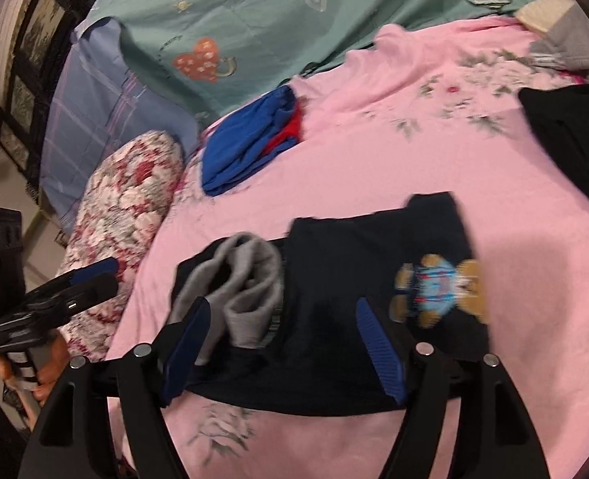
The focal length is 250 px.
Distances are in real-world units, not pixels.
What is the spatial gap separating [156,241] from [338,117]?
0.479 meters

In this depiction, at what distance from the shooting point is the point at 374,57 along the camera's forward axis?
0.353 m

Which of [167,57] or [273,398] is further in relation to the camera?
[167,57]

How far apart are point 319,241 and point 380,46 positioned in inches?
15.95

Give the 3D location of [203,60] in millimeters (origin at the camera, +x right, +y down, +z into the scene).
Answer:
(-230, -460, 489)

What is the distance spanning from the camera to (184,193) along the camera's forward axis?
559 mm

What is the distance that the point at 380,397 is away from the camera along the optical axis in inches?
4.87

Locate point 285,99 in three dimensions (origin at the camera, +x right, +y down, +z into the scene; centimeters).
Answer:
(-1.3, -23.8, 37.6)

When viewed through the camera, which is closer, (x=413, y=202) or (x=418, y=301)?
(x=418, y=301)

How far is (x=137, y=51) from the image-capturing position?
43.5 cm

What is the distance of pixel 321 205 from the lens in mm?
278

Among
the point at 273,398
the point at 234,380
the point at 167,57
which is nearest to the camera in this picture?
the point at 273,398

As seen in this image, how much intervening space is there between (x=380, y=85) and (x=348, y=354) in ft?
1.180

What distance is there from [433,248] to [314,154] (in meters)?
0.238

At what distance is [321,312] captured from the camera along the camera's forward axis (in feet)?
0.557

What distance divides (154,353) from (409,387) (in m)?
0.081

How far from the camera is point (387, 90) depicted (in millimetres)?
304

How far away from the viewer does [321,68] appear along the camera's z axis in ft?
1.503

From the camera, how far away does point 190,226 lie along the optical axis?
1.474ft

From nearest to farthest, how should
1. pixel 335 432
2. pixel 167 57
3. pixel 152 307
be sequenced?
pixel 335 432 → pixel 152 307 → pixel 167 57

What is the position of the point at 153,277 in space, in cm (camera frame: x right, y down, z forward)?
(-28.3, 7.8, 44.1)

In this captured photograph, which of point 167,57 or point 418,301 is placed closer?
point 418,301

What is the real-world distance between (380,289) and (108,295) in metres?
0.214
